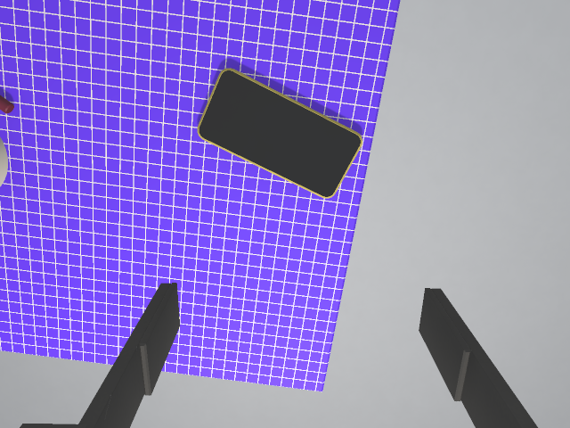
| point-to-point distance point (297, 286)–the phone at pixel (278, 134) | 160 millimeters. |
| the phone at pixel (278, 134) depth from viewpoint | 379 millimeters. |
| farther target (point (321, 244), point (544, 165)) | Point (544, 165). |
